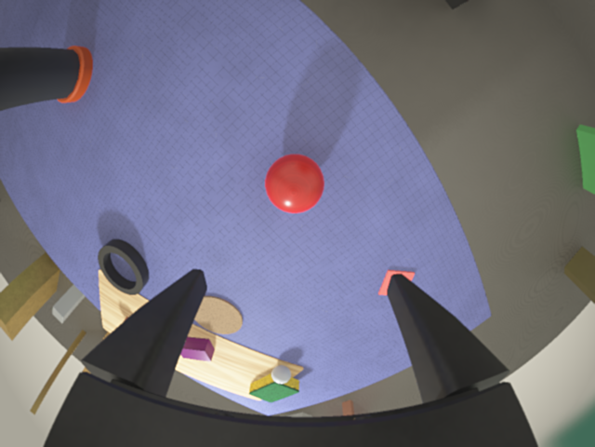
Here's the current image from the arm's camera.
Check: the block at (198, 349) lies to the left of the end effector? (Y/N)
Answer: Y
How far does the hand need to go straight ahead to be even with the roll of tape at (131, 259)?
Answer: about 6.3 inches
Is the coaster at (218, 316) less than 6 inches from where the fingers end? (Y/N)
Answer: N
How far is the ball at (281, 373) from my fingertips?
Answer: about 15.7 inches
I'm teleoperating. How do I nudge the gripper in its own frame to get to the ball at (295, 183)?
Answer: 0.1 inches left; 0.5 inches up; 4.8 inches forward
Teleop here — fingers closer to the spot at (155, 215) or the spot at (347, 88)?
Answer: the spot at (347, 88)
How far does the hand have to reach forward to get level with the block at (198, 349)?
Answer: about 5.8 inches
